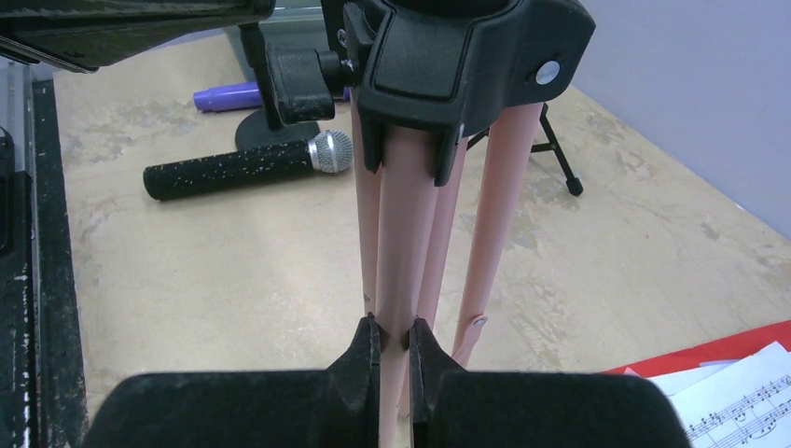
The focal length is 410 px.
After the wrist spins the camera 180 degrees about its viewing axis, where does the black-silver microphone appear, right or left?
A: left
B: right

B

Which side of the black hub needs a block so the black-silver microphone can't slide sideways into it, left or right, from the camera's view?
A: left
B: right

A

If the black-silver microphone were put where the black hub is and the black hub where the black-silver microphone is, would the black hub be moving toward the camera?
A: no
B: yes

A

